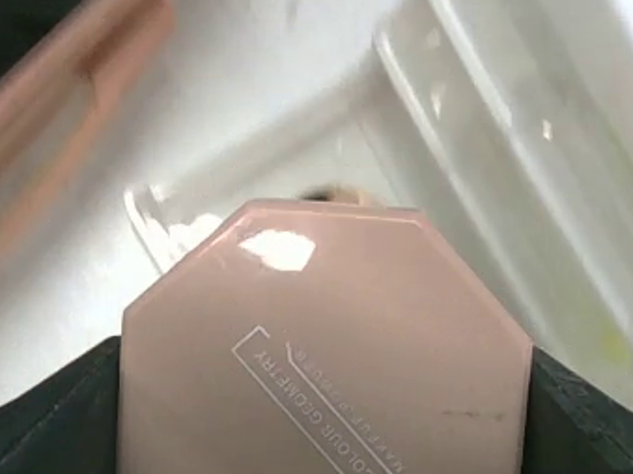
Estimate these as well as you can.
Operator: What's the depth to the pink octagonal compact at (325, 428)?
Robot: 12.6 cm.
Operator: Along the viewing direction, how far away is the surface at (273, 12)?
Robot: 43.5 cm.
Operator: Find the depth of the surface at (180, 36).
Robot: 42.4 cm.
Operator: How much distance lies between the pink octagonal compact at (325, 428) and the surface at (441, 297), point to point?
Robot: 2.7 cm.
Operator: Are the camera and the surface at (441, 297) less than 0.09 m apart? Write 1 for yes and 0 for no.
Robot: 0
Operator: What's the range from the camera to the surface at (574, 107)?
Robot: 26.5 cm.
